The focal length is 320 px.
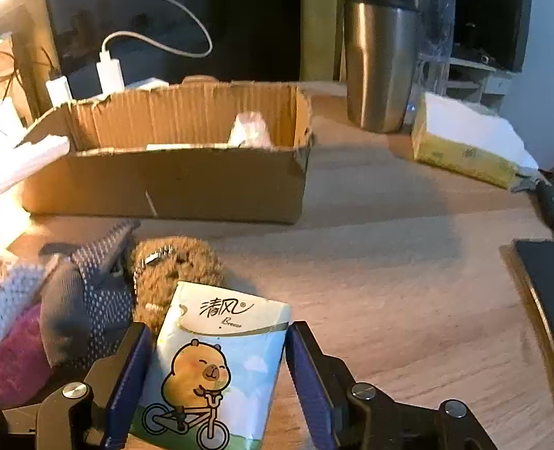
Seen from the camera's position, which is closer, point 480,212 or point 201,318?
point 201,318

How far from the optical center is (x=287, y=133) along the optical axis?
31.0 centimetres

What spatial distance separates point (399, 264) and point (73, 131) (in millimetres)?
350

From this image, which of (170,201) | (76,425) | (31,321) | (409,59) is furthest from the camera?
(409,59)

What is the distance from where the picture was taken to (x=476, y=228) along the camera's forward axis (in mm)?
245

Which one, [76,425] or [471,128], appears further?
[471,128]

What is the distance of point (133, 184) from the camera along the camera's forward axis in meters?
0.21

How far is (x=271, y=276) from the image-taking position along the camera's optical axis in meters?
0.20

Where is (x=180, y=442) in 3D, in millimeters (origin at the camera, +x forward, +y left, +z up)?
(81, 27, -68)

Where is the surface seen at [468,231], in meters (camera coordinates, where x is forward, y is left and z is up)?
(0.242, -0.165, -0.003)

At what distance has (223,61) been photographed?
853mm

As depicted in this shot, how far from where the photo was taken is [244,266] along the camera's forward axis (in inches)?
8.28

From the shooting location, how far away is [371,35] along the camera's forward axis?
0.29 meters

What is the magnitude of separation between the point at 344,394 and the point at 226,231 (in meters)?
0.17

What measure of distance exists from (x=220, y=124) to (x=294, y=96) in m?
0.08

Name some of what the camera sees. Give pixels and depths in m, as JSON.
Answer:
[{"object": "grey dotted sock", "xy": [88, 304], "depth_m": 0.152}, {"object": "yellow tissue box", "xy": [464, 142], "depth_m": 0.273}, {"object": "cartoon capybara", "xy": [217, 367], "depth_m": 0.097}, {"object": "steel tumbler", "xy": [380, 62], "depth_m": 0.305}]

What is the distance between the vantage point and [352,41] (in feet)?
1.01

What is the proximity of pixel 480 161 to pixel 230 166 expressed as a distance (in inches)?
10.05
